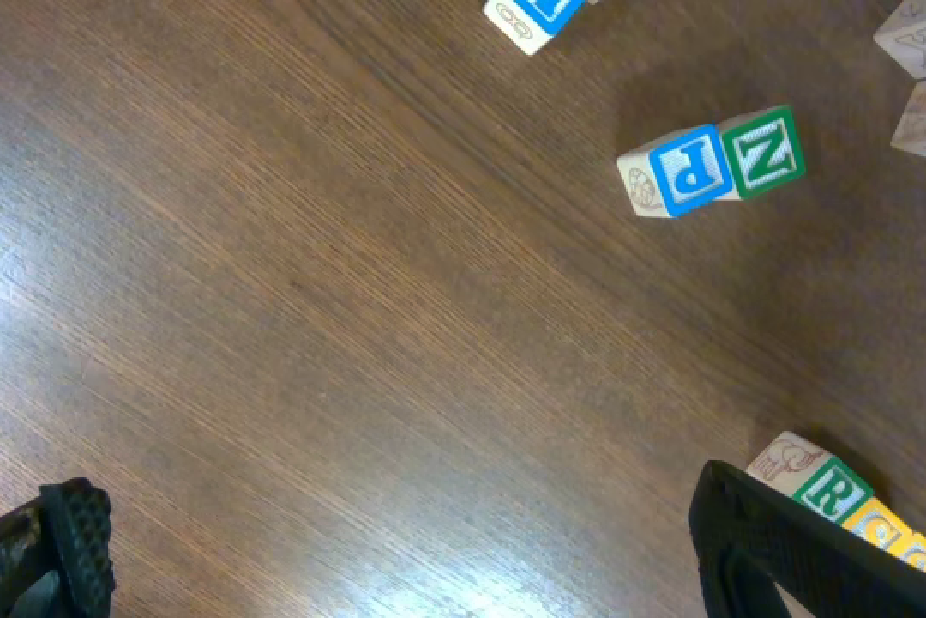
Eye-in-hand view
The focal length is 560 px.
### Find the left/right offset of the blue-faced cube at [674, 172] relative to the tips of the gripper. Give it in mm.
From here, 122 millimetres right.

### From the gripper's perspective, how far above or below its aim is the plain wooden cube at [902, 35], in mm?
73 millimetres up.

### In which direction and by how much should the end effector translate sideways to align with the green-and-white-faced small wooden cube at [762, 143], in mm?
157 millimetres right to line up with the green-and-white-faced small wooden cube at [762, 143].

### From the jaws, how far left or right is the plain wooden cube at [902, 35], in mm?
My estimate is 229 millimetres right.

### How far is the blue-faced cube at [674, 172] in front of your fingers, counting only the direction they point, in mm?
Approximately 161 millimetres.

### Estimate the distance between the camera and the plain wooden cube at [902, 35]. Give it in mm.
The depth is 243 millimetres.

